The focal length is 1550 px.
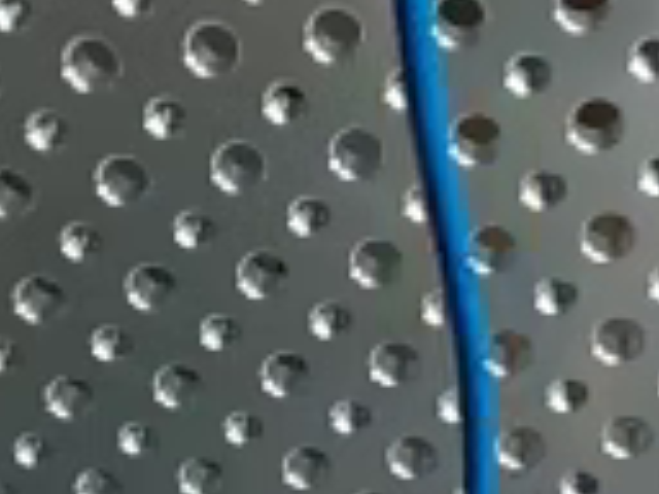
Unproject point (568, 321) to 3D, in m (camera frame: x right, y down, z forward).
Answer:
(0.042, 0.013, 0.270)

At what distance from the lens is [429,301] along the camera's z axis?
10.74 inches

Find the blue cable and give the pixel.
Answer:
[445, 198]

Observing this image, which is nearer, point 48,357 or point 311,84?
point 311,84

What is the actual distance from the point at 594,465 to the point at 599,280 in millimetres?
38

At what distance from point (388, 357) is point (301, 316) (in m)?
0.018

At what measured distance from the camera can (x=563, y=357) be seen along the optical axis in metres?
0.273

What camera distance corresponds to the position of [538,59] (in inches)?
10.02

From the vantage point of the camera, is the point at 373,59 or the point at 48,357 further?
the point at 48,357

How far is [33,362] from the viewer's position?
28.6 centimetres

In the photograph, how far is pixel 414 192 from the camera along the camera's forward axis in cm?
26.5

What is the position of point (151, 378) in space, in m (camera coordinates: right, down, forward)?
(-0.032, 0.024, 0.284)

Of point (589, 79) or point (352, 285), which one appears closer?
point (589, 79)

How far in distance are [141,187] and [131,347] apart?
3.0cm

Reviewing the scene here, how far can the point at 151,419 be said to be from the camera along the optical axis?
0.946 ft

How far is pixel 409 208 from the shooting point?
0.267 metres

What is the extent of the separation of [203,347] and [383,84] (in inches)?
2.33

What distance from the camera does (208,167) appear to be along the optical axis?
266mm
